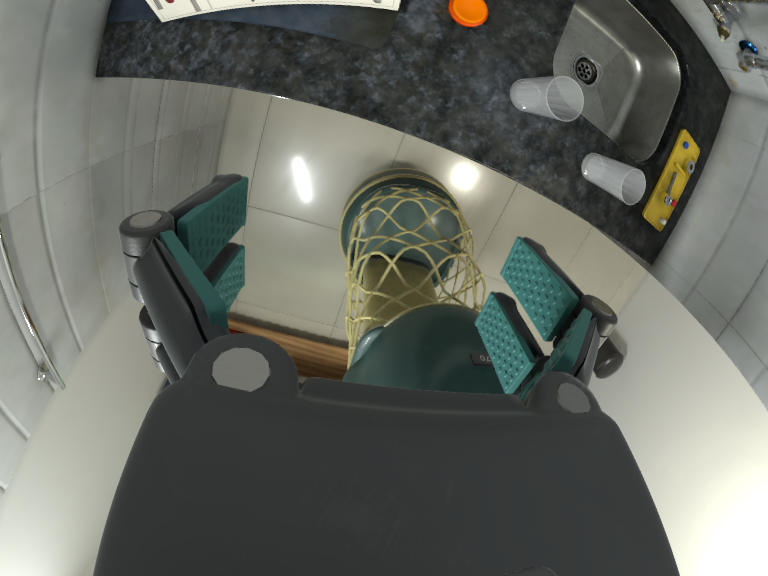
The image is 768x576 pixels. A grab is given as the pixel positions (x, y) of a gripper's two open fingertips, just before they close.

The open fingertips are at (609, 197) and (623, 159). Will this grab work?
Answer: Yes

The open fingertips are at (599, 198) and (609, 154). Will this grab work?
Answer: No

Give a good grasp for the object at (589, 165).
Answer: [[607, 200], [619, 157]]

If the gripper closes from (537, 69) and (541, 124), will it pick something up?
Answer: Yes

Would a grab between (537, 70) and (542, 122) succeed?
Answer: Yes

